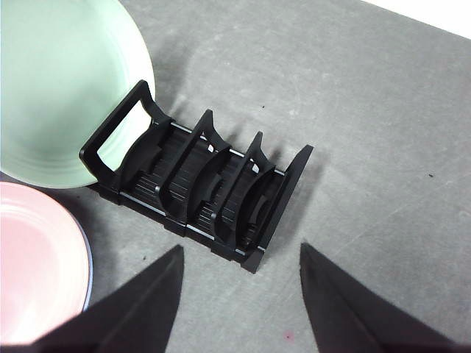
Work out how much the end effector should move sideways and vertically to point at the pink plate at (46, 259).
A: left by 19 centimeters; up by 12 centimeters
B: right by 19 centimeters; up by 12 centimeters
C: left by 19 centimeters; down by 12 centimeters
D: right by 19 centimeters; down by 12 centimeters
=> C
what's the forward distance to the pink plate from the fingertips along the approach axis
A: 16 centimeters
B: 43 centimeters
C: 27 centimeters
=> A
